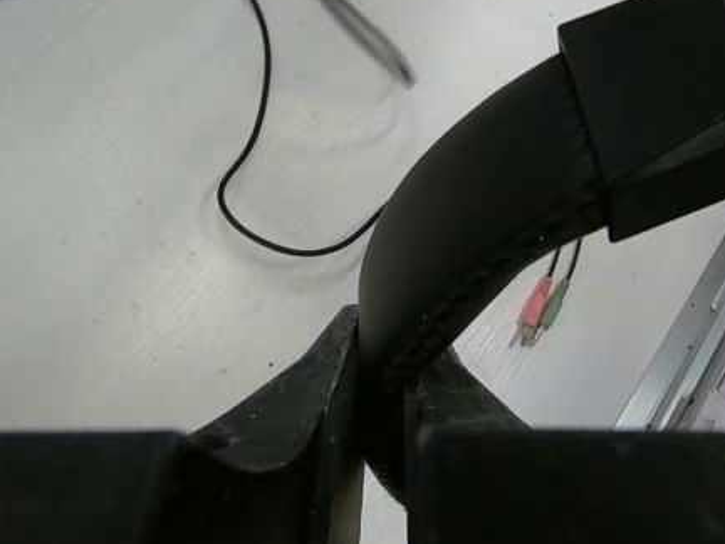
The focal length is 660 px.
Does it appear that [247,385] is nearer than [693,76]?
No

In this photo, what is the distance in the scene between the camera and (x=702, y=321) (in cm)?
41.5

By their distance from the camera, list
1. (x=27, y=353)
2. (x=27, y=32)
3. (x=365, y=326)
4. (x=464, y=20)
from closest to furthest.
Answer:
(x=365, y=326), (x=27, y=353), (x=27, y=32), (x=464, y=20)

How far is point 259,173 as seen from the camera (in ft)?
1.22

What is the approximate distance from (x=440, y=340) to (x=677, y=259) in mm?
378

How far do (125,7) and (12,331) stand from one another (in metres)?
0.18

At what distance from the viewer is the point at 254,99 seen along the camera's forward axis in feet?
1.24

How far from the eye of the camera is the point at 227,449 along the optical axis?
78 millimetres

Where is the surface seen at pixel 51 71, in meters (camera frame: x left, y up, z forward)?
(0.165, 0.107, 0.358)

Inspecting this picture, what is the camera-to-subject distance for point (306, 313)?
14.33 inches

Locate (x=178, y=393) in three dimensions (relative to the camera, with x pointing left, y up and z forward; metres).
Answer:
(0.092, -0.062, 0.344)

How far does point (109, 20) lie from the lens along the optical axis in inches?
14.55

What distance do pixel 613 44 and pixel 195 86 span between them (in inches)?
12.92

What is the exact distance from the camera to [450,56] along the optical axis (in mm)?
410

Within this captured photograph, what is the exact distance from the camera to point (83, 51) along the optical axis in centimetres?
36.4

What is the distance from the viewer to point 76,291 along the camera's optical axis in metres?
0.34

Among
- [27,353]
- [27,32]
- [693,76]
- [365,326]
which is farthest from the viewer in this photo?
[27,32]

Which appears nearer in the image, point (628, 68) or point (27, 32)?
point (628, 68)

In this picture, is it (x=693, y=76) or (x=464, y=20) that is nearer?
(x=693, y=76)

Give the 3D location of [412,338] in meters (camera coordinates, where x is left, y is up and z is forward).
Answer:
(-0.007, -0.010, 0.097)

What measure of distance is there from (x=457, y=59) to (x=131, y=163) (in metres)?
0.20

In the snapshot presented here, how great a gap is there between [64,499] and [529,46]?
1.441ft

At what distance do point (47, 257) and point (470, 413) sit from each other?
0.31 m
